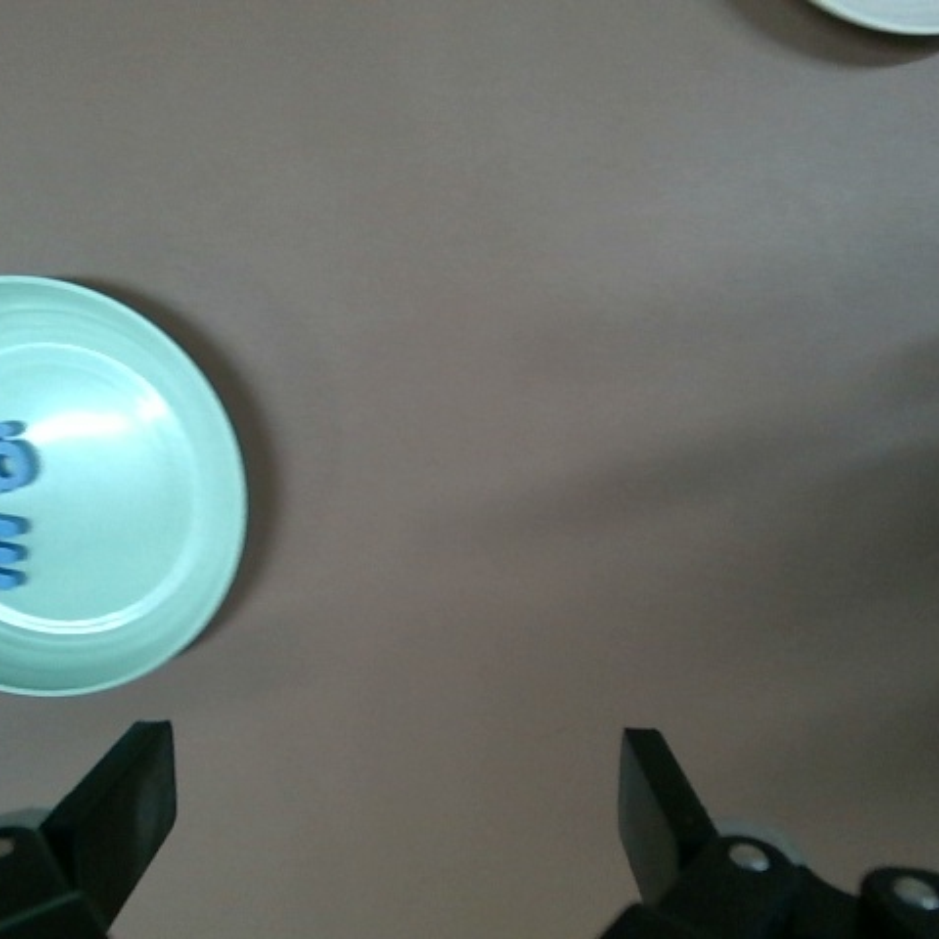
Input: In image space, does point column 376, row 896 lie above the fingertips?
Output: no
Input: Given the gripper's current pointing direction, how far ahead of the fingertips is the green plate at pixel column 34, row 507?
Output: 0.211m
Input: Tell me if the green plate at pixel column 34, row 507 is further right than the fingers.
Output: no
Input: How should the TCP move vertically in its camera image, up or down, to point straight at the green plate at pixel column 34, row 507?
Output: up
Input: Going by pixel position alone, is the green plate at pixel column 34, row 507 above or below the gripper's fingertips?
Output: above
